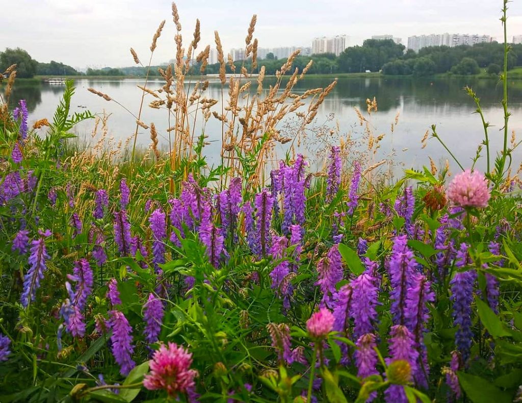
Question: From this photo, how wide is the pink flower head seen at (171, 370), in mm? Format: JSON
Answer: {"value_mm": 28}

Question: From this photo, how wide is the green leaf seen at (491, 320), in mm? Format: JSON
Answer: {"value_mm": 11}

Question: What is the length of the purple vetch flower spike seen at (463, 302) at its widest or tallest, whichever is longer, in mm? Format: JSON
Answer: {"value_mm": 89}

